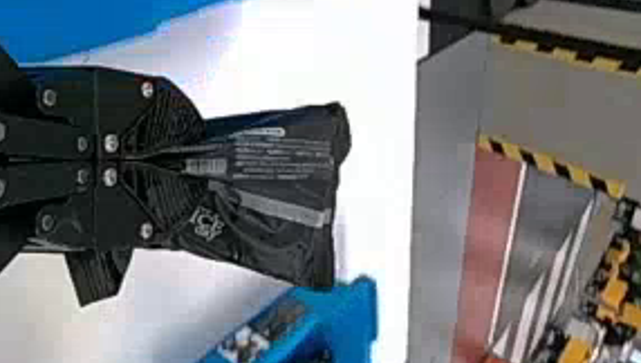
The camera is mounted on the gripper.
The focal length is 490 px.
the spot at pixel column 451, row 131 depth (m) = 2.463
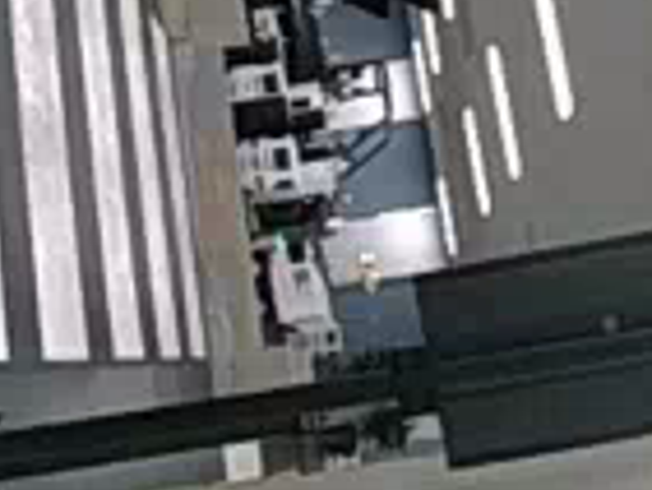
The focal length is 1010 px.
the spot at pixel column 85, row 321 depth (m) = 3.910
